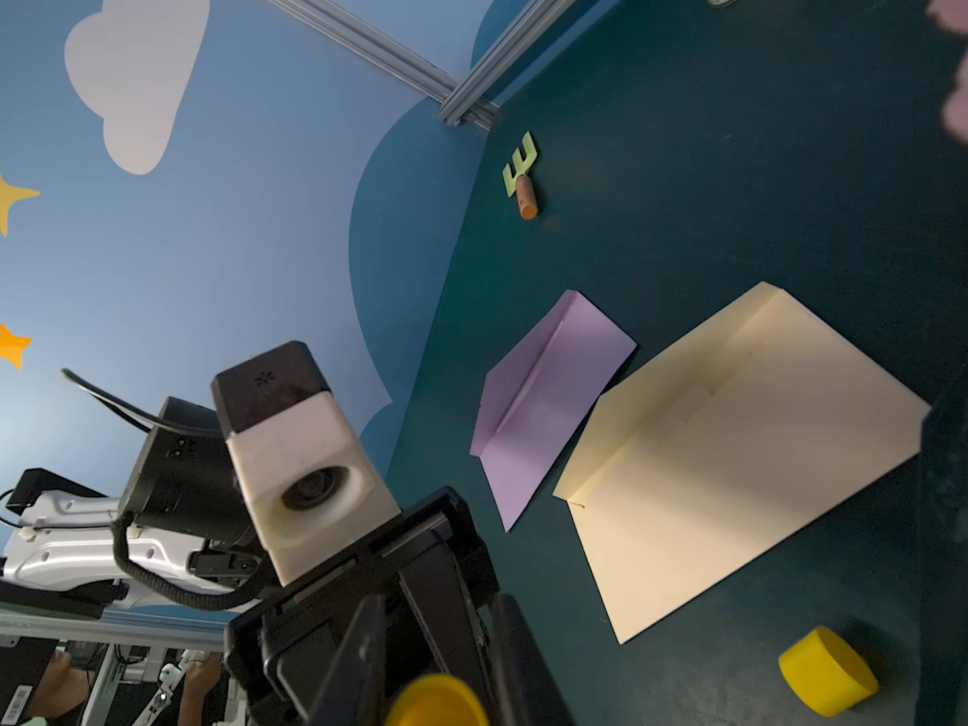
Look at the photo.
Q: Pushing the cream envelope at column 758, row 421 away from the purple envelope at column 546, row 383: left or right, camera view?
A: right
Q: Towing the purple envelope at column 546, row 383 and the cream envelope at column 758, row 421 away from the lens together, is the cream envelope at column 758, row 421 the trailing one?
A: yes
Q: To line the yellow cap at column 829, row 675 up horizontally with the purple envelope at column 546, row 383 in the image, which way should it slide, left or right?
A: left
Q: Suppose the cream envelope at column 758, row 421 were placed in the purple envelope at column 546, row 383's spot. Would it appear larger in the camera image than it does now?
A: no
